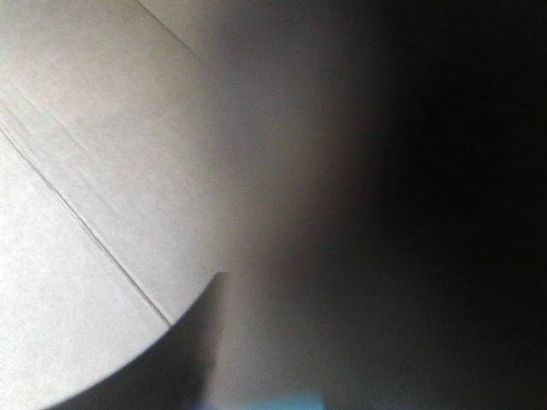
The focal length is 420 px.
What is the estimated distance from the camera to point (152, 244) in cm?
19.0

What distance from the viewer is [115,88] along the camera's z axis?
21.1 centimetres

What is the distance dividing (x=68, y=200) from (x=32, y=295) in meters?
0.044

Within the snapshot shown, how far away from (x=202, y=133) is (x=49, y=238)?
84 millimetres

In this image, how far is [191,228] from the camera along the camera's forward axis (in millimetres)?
192

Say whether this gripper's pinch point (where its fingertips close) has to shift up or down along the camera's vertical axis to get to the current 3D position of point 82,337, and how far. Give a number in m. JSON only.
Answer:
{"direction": "down", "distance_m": 0.032}

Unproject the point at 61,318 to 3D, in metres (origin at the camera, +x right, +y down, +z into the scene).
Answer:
(-0.090, 0.057, 0.182)

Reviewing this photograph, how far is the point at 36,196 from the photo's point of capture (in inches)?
7.80

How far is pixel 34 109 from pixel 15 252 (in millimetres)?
70

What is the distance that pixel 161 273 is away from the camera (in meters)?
0.186

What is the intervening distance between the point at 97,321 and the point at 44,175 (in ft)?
0.242

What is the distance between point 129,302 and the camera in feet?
0.603

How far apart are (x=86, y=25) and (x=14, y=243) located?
0.378ft

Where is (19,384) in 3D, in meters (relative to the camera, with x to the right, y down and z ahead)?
(-0.104, 0.082, 0.174)

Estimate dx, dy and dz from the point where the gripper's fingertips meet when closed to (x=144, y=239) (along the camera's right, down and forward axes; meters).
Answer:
(-0.059, -0.008, 0.069)

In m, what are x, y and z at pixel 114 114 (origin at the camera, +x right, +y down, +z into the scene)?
(-0.077, -0.035, 0.208)

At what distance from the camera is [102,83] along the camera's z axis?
0.212 meters

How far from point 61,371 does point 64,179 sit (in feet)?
0.275

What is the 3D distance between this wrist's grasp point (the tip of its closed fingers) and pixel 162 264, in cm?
8.2

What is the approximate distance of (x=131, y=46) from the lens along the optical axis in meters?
0.217

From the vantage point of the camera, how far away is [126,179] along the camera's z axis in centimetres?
19.9
